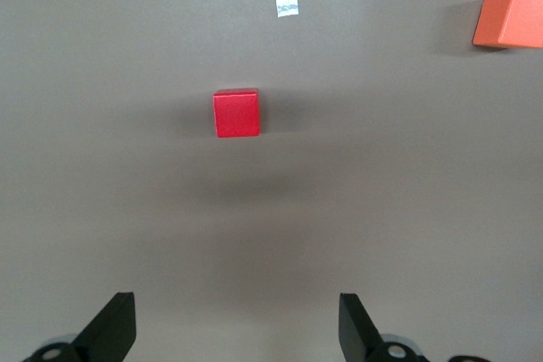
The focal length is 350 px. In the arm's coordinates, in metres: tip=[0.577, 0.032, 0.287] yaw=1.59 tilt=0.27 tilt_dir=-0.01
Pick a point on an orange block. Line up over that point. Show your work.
Orange block: at (510, 20)
Where the gripper would land: (253, 137)
Error right in the image ~ 0.268 m
Error up in the image ~ 0.131 m
Image right, in the arm's axes = (cos(yaw), sin(yaw)) = (cos(1.59), sin(1.59)) = (-0.019, 1.000)
Image up, in the arm's axes = (-sin(yaw), cos(yaw)) = (-1.000, -0.019)
Move = error right * image right + error up * image up = 0.268 * (-0.019, 1.000) + 0.131 * (-1.000, -0.019) = (-0.136, 0.266) m
Goal = tip + move = (0.577, 0.032) + (-0.136, 0.266) = (0.441, 0.298) m
Length of the move = sqrt((-0.136)**2 + 0.266**2) = 0.299 m
Lined up to begin with (within 0.02 m)? 0.299 >= 0.02, so no
